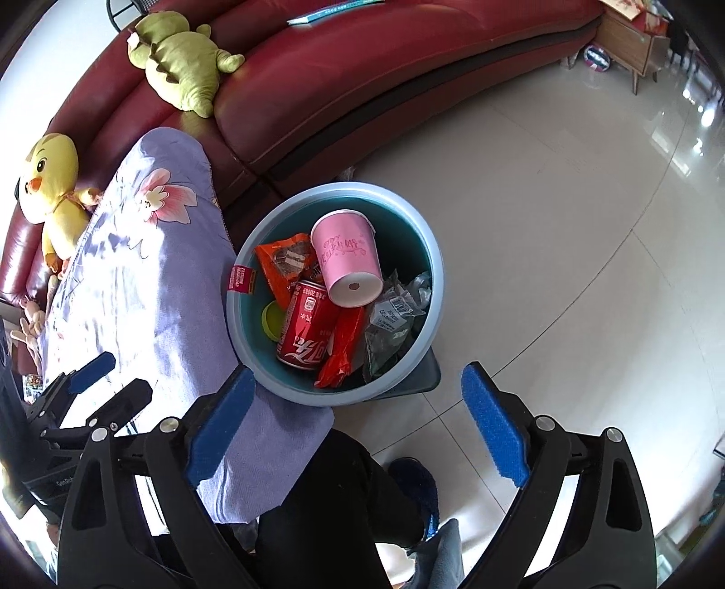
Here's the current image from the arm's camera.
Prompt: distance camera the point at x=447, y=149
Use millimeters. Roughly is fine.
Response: 758 mm

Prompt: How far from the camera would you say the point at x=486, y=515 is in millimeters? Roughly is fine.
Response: 459 mm

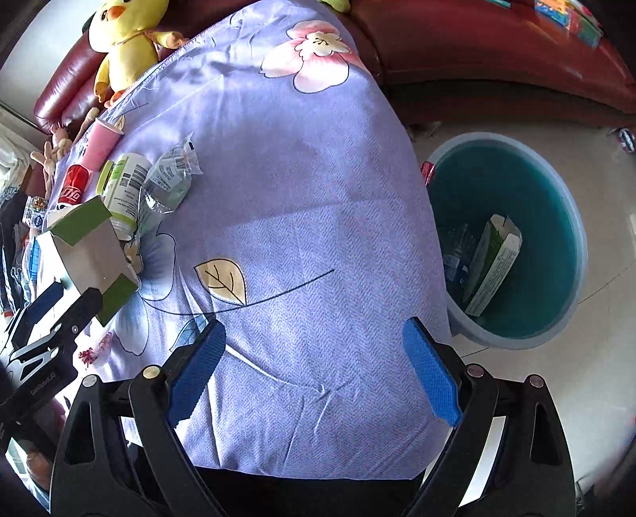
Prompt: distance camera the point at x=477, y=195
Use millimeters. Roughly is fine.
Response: 291 mm

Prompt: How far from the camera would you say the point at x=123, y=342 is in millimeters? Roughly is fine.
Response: 191 mm

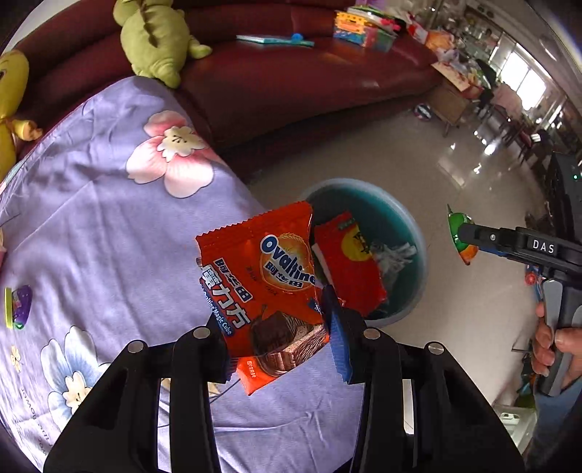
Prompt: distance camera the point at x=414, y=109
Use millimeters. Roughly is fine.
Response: 1367 mm

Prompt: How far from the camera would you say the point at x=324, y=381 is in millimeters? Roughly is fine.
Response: 159 mm

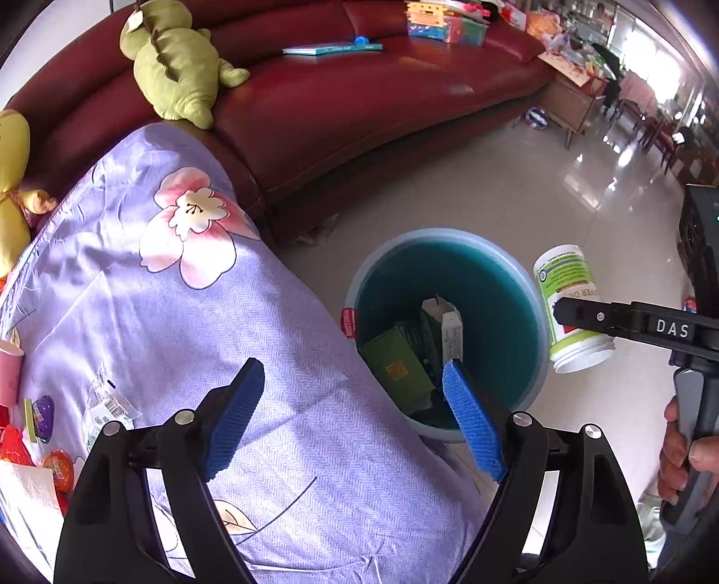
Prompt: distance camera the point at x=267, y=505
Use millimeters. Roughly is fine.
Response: 136 mm

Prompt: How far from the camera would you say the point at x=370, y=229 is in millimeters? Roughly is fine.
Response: 835 mm

